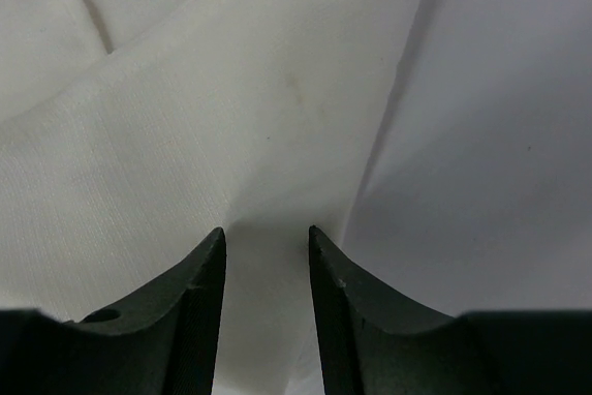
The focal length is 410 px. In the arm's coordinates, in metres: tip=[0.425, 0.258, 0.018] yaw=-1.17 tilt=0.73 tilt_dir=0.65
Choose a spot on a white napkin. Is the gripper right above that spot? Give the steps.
White napkin: pixel (19, 31)
Going straight down, the gripper lands at: (267, 231)
Error right in the picture ≈ -0.104 m
Error up in the picture ≈ 0.077 m
Picture right, in the arm's axes = (cos(yaw), sin(yaw)) = (cos(-1.17), sin(-1.17)) = (0.390, -0.921)
Picture up, in the arm's axes = (-sin(yaw), cos(yaw)) = (0.921, 0.390)
Move = error right × picture right + error up × picture up = -0.104 × (0.390, -0.921) + 0.077 × (0.921, 0.390) = (0.030, 0.126) m
New position = tip + move = (0.425, 0.258) + (0.030, 0.126) = (0.455, 0.384) m
Distance to move = √(0.030² + 0.126²) = 0.130 m
Lined up (within 0.02 m)? 0.130 ≥ 0.02, so no
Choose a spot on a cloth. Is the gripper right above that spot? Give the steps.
Cloth: pixel (232, 118)
Going straight down, the gripper lands at: (267, 231)
Error right in the picture ≈ -0.013 m
Error up in the picture ≈ 0.041 m
Picture right, in the arm's axes = (cos(yaw), sin(yaw)) = (cos(-1.17), sin(-1.17)) = (0.390, -0.921)
Picture up, in the arm's axes = (-sin(yaw), cos(yaw)) = (0.921, 0.390)
Move = error right × picture right + error up × picture up = -0.013 × (0.390, -0.921) + 0.041 × (0.921, 0.390) = (0.033, 0.028) m
New position = tip + move = (0.425, 0.258) + (0.033, 0.028) = (0.458, 0.286) m
Distance to move = √(0.033² + 0.028²) = 0.043 m
Lined up (within 0.02 m)? 0.043 ≥ 0.02, so no
